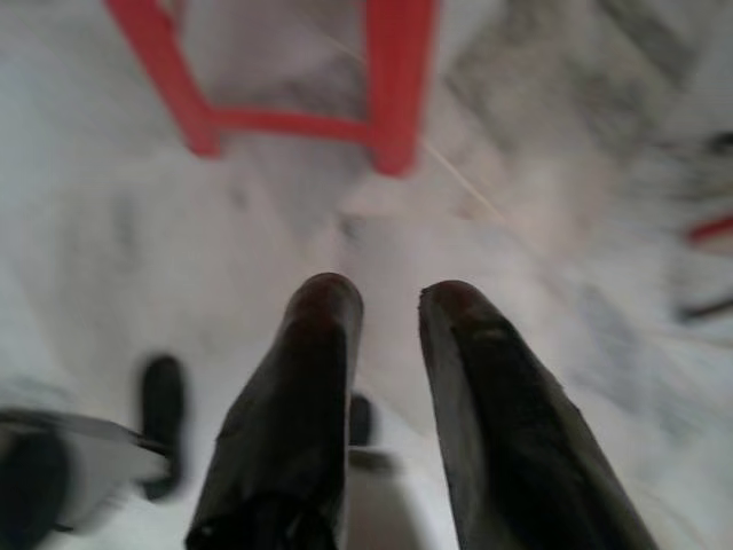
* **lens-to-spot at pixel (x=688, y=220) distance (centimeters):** 73.8
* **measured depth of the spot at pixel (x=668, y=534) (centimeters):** 64.8
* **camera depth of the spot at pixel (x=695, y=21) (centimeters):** 83.2
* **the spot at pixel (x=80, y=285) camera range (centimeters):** 65.2
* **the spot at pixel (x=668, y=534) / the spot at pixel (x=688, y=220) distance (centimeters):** 47.0
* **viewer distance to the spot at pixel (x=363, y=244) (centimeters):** 66.2
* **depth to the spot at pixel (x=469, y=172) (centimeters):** 67.5
